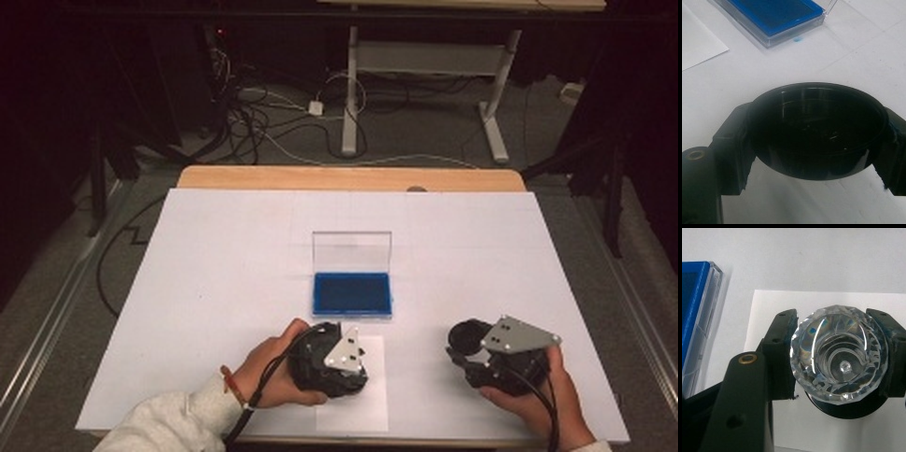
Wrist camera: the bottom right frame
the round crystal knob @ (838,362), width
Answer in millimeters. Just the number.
40
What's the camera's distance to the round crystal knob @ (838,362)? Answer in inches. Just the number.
3.4
